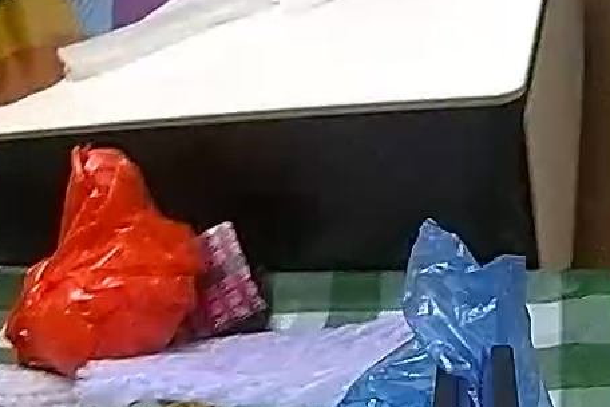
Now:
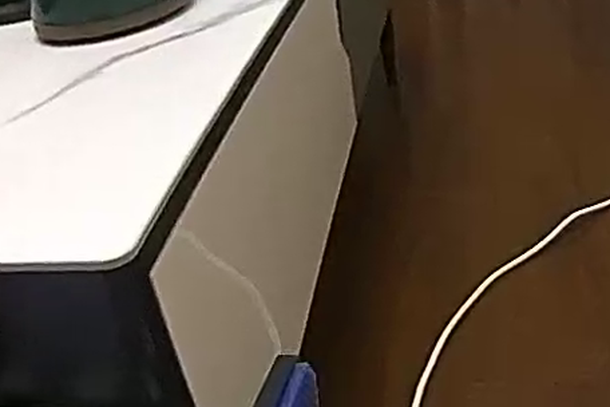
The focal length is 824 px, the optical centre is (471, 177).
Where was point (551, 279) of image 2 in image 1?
out of view
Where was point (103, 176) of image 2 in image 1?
[452, 38]
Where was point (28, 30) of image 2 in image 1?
out of view
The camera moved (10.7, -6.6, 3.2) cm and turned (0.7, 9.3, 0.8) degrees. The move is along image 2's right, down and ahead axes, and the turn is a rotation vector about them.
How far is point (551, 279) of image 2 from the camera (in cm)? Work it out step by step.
In image 1: out of view, so can't triangulate
Depth by eye ≈ 97.1 cm
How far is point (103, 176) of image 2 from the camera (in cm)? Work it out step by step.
In image 1: (452, 38)
Lens distortion: too large to triangulate
Depth by eye ≈ 39.0 cm
